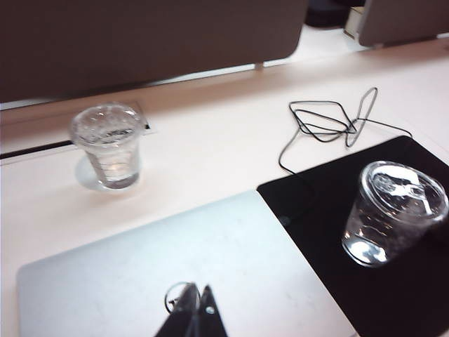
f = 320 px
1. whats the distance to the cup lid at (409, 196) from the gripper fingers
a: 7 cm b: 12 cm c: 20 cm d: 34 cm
d
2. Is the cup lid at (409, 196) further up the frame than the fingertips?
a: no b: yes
b
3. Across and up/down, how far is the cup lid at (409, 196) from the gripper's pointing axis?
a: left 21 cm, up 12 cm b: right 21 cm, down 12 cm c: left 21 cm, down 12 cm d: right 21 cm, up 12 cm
b
